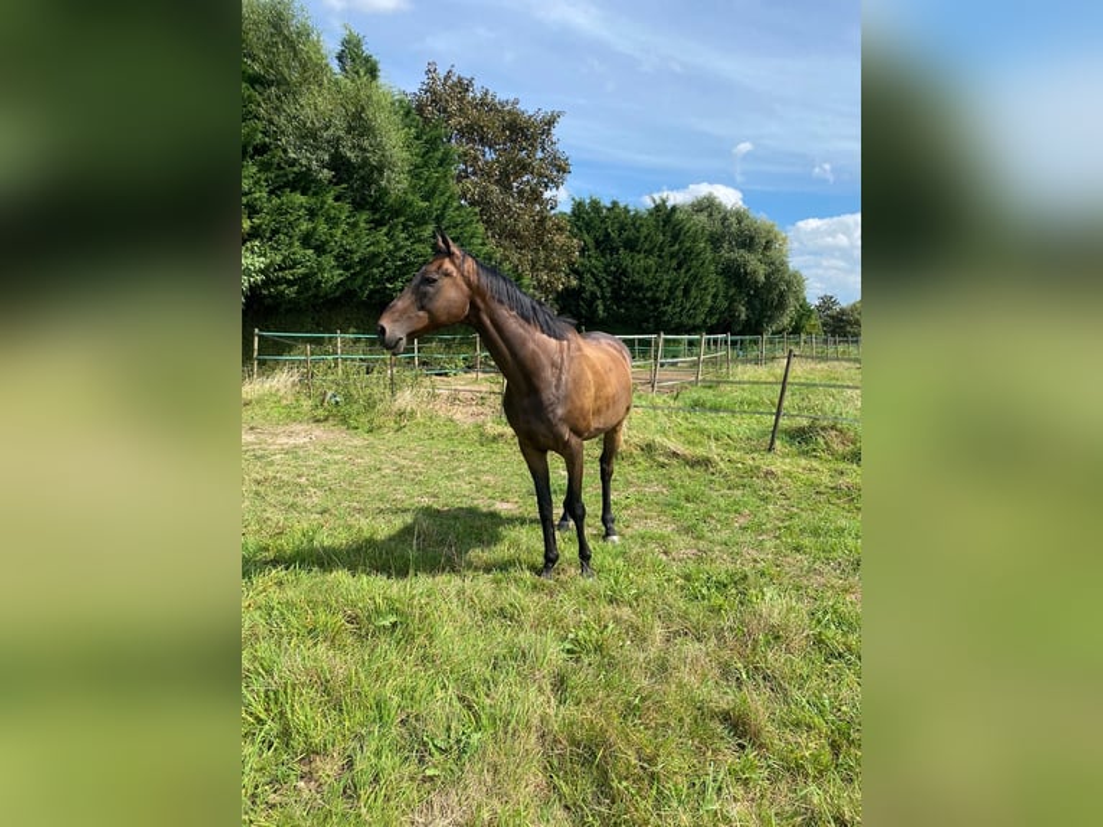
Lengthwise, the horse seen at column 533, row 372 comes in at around 2.20 m.
